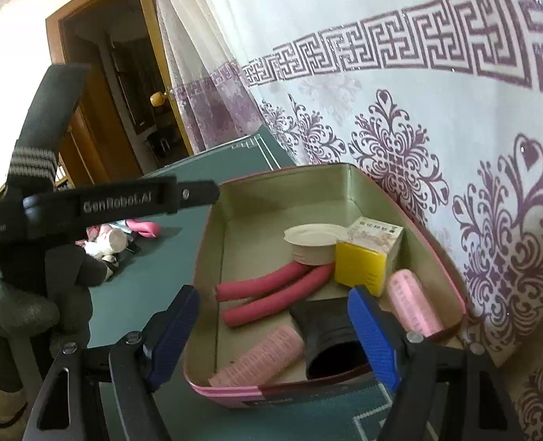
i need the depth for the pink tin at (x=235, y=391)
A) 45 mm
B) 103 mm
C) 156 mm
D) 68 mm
B
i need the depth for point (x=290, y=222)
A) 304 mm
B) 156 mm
A
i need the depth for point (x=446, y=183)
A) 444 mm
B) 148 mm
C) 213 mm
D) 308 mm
B
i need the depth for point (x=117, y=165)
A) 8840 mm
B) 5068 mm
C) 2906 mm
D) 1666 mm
D
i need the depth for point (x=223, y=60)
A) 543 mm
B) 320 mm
A
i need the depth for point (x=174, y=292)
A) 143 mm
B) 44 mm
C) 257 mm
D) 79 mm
C
